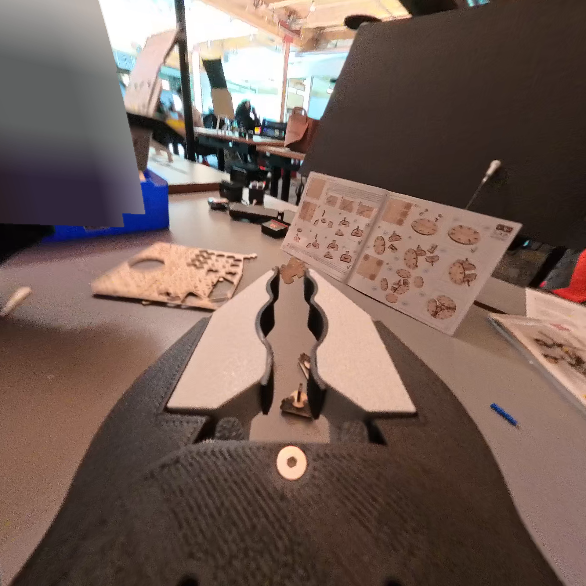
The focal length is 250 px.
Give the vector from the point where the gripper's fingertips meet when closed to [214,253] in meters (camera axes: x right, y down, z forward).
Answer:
(-0.154, -0.064, 0.332)

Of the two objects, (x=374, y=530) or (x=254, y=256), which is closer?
(x=374, y=530)

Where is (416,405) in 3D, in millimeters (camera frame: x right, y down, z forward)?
(33, 30, 65)

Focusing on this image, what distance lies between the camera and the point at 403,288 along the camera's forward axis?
391 mm

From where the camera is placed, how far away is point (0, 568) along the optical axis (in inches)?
5.43

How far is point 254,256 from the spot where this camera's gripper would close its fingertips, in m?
0.354

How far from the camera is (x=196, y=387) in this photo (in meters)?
0.069

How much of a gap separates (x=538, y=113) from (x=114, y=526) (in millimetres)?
517

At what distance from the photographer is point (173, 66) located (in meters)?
4.924

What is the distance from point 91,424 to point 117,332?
0.372 feet

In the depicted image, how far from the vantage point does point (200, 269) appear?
427 millimetres

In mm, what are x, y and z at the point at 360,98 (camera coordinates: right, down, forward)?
(126, -360, 456)

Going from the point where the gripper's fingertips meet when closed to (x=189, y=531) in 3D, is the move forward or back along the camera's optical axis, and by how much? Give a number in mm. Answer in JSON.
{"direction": "back", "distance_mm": 111}

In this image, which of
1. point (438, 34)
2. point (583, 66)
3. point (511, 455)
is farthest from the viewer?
point (438, 34)

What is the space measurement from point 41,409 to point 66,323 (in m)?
0.117

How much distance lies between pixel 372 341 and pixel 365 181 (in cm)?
43.0

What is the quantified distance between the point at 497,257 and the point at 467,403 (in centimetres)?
19.6

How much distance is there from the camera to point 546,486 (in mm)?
205

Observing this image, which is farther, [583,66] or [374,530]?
[583,66]

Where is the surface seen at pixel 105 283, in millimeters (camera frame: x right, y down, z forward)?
(-273, -14, 357)

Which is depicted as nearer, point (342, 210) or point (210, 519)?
point (210, 519)

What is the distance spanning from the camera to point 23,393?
0.220 metres

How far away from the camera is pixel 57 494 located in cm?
16.7

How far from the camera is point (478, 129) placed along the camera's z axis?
0.351 m

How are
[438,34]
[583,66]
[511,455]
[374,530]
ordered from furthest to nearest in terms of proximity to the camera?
[438,34] > [583,66] > [511,455] > [374,530]

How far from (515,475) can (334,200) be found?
434 millimetres

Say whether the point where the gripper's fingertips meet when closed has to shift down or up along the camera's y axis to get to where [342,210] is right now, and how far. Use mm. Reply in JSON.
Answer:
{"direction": "up", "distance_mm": 138}
